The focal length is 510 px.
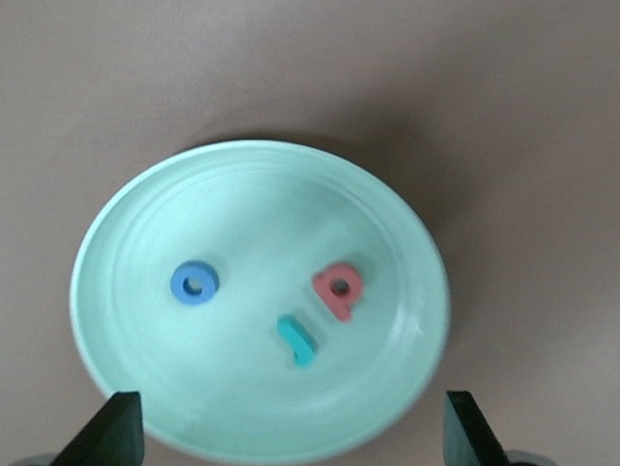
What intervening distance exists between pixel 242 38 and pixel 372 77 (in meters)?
0.066

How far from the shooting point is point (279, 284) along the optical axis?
0.289 metres

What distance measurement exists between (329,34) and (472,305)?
6.85 inches

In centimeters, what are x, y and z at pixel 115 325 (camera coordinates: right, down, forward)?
(-10.8, 5.1, 29.0)

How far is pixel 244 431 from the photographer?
1.032 ft

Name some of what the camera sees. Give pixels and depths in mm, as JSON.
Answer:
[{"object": "green plate", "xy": [139, 230], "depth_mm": 270}]

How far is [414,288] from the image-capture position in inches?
10.94

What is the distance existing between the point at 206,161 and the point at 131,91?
5.3 centimetres

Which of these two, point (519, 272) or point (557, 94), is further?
point (519, 272)

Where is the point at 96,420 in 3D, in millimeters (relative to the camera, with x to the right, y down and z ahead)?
(-54, 48, 134)

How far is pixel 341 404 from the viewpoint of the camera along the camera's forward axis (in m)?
0.312

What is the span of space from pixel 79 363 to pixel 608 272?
0.319 metres

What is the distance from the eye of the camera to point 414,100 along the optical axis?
0.838 feet

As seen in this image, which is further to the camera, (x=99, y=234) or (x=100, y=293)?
(x=100, y=293)

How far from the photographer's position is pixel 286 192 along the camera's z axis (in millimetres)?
265

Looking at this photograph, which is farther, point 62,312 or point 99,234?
point 62,312

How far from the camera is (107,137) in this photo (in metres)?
0.261

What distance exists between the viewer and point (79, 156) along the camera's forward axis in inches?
10.42
